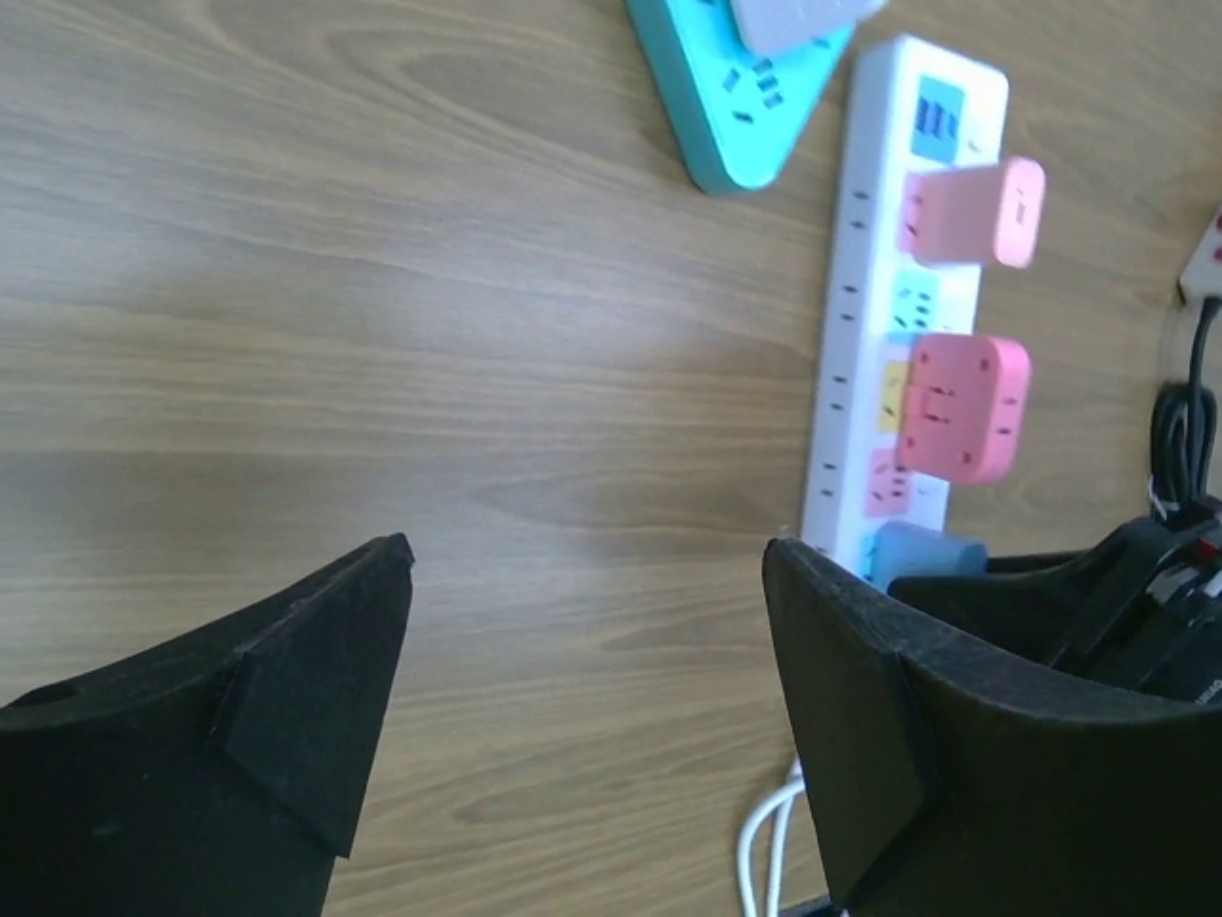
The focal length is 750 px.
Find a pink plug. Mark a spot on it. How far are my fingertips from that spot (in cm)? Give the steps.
Where the fingertips would meet: pixel (587, 550), depth ≈ 14.9 cm
Pink plug: pixel (965, 400), depth ≈ 32.1 cm
Ahead = object depth - fingertip depth = 32.1 - 14.9 = 17.2 cm
Right of the fingertips ≈ 15.6 cm
Down from the fingertips ≈ -4.6 cm
Distance = sqrt(ahead^2 + right^2 + down^2) = sqrt(17.2^2 + 15.6^2 + (-4.6)^2) = 23.7 cm
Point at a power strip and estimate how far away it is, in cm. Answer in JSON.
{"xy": [927, 106], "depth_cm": 32.2}
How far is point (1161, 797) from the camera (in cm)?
4.7
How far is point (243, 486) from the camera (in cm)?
24.4
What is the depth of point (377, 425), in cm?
26.2
